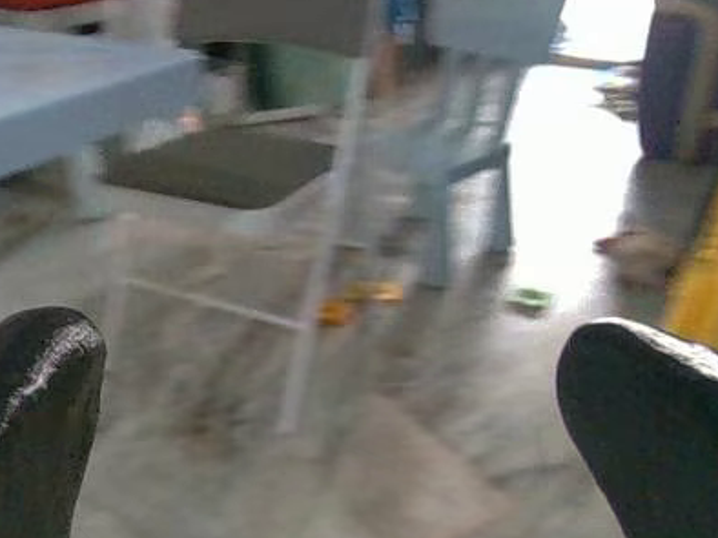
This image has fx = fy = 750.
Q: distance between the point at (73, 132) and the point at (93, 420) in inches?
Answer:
20
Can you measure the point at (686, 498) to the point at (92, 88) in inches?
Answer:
22
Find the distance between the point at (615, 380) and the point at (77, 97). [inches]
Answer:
21
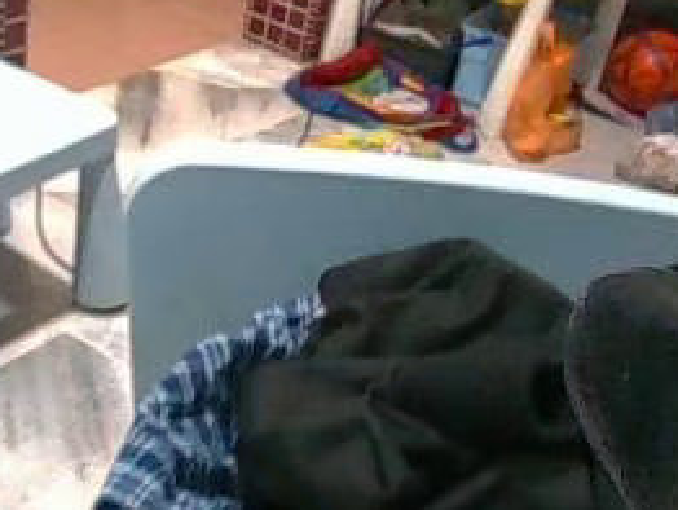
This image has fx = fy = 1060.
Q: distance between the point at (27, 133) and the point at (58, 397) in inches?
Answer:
13
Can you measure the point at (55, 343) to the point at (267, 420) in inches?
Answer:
41
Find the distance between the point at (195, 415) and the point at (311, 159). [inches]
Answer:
7
